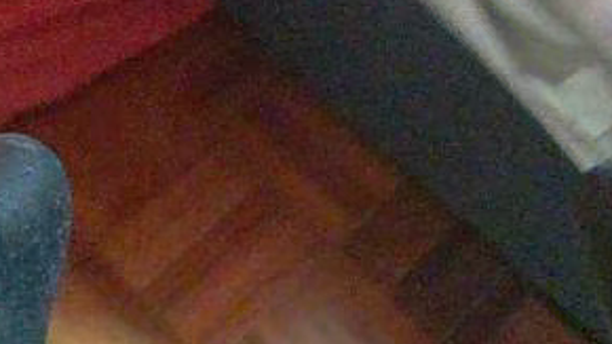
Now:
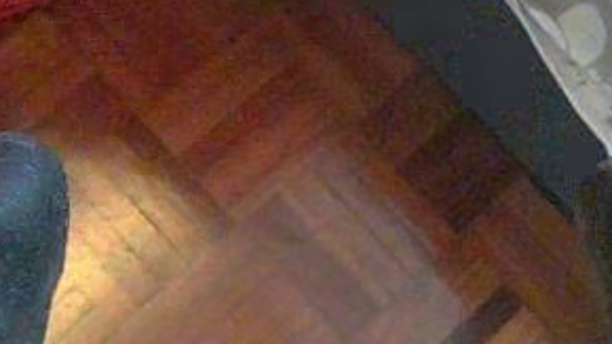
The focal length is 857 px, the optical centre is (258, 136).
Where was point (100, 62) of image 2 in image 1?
hidden
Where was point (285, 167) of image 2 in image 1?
[262, 300]
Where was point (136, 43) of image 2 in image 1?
[93, 171]
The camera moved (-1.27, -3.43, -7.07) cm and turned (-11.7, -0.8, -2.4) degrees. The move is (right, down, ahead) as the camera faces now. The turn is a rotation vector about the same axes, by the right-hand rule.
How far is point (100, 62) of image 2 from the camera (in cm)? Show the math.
Same point in image 1: hidden, so can't triangulate
Depth by eye ≈ 72.9 cm
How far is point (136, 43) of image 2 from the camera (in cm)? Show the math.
Same point in image 1: (93, 171)
Lens distortion: small
Without the rotation = (93, 171) rotated by (11.7, 0.8, 2.4) degrees = (106, -12)
Parallax in y = -12 − 43 = -55 px
Pixels from centre = -12 − 136 = -148 px
Depth = (focal length × move down − pixels from centre × move ahead) / parallax = (857 × (-3.43) − (-148) × (-7.07)) / (-55) = (-2939.51 − 1046.36) / (-55) = -3985.87 / (-55) = 72.5 cm
